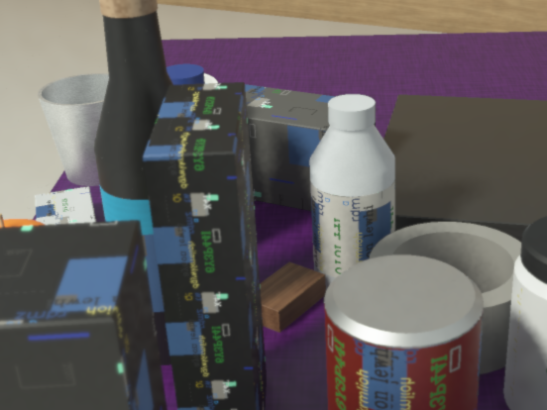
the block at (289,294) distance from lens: 583mm
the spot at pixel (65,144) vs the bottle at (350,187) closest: The bottle at (350,187)
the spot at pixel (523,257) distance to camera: 449mm
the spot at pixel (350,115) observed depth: 557mm
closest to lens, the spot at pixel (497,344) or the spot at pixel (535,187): The spot at pixel (497,344)
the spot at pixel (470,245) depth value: 581mm
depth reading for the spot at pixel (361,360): 394mm
